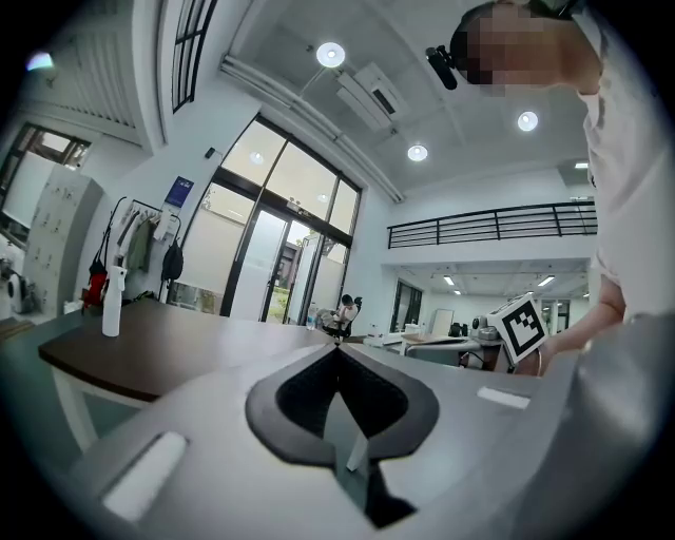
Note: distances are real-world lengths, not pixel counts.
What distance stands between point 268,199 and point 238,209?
680 millimetres

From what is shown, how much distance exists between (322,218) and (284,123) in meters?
2.850

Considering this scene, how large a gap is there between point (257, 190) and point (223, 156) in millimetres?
1019

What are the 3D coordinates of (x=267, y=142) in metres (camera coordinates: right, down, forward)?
(-1.778, -3.018, 3.185)

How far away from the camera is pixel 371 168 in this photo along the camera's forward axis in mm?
4832

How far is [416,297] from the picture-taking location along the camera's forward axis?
8218mm

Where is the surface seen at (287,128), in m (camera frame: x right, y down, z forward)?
(-1.408, -3.712, 3.434)

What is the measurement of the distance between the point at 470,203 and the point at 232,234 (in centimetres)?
653.7

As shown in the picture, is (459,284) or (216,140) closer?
(216,140)

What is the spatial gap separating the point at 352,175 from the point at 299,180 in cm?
200.9

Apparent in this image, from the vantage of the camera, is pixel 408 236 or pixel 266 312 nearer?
pixel 266 312

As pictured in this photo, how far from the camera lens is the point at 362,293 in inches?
195.77

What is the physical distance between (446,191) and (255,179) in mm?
5927

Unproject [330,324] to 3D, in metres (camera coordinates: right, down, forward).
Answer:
(-0.197, 1.351, 3.479)

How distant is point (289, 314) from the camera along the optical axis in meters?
4.219

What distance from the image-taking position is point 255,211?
3093 mm

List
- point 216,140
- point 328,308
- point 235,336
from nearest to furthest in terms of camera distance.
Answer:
point 235,336
point 216,140
point 328,308

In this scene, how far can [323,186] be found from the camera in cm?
439.9

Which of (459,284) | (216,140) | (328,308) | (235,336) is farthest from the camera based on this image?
(459,284)

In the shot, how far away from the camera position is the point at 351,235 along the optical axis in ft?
16.834

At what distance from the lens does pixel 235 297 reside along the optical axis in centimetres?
285.2

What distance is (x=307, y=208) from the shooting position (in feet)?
13.249

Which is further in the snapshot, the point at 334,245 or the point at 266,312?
the point at 334,245
